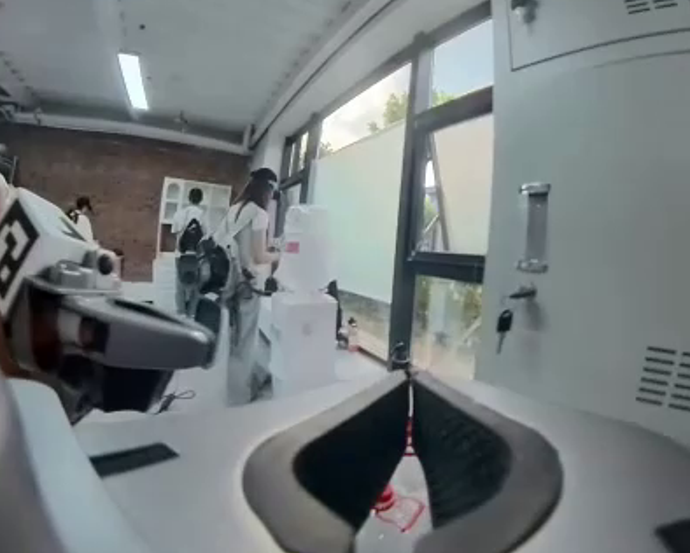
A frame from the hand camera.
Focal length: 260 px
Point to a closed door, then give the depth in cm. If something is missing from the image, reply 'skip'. <603, 230>, 18cm
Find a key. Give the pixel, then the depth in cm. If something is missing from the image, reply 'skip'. <506, 315>, 27cm
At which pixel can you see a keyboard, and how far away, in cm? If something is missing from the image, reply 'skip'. skip
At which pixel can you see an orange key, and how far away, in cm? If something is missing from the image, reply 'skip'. skip
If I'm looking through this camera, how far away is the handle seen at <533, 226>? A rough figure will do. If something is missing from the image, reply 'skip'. about 25cm
